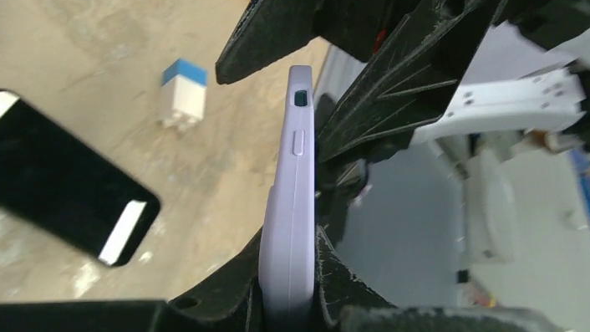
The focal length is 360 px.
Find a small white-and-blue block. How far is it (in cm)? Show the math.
Pixel: (183, 93)
Opposite edges: (179, 129), (186, 61)
Span in pixels = √((186 - 179)² + (129 - 61)²) = 68 px
Actual span ≈ 6.6 cm
Depth = focal length × actual span / span in pixels = 360 × 6.6 / 68 = 34.9 cm
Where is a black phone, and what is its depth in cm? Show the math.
Pixel: (22, 161)
Opposite edges: (23, 217), (73, 135)
Span in pixels = √((73 - 23)² + (217 - 135)²) = 96 px
Actual span ≈ 6.9 cm
Depth = focal length × actual span / span in pixels = 360 × 6.9 / 96 = 25.9 cm
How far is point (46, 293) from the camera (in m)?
0.244
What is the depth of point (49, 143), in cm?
26.1
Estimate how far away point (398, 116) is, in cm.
17.8
